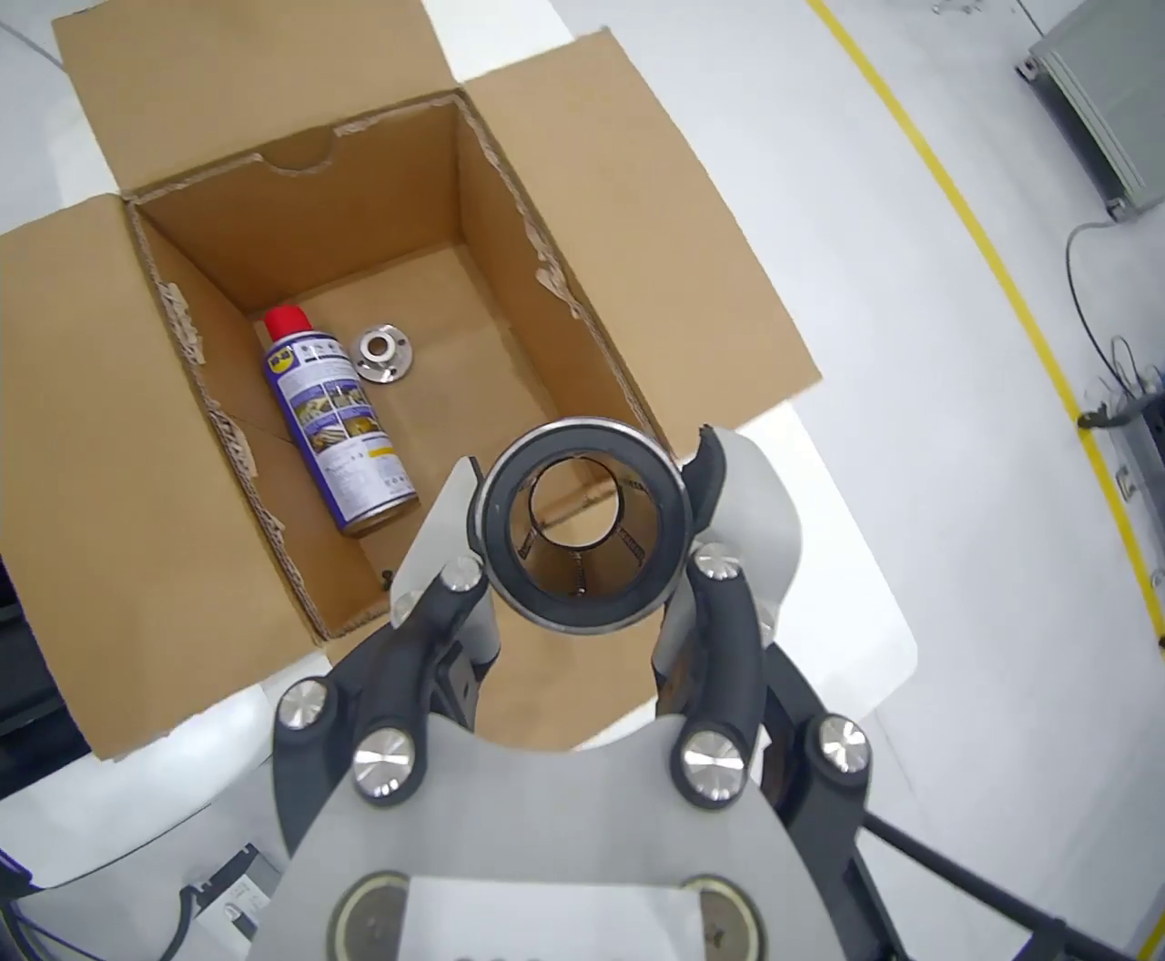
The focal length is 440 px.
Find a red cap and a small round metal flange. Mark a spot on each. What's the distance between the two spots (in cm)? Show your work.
Red cap: at (288, 322), depth ~ 35.1 cm
Small round metal flange: at (382, 353), depth ~ 39.9 cm
Offset across the image ~ 6.1 cm
Depth offset = 39.9 - 35.1 = 4.8 cm
Straight-line distance = sqrt(offset across the image**2 + depth offset**2) = sqrt(6.1**2 + 4.8**2) = 7.8 cm
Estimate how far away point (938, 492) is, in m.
1.317
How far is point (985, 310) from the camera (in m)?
1.516
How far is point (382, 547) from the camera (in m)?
0.385
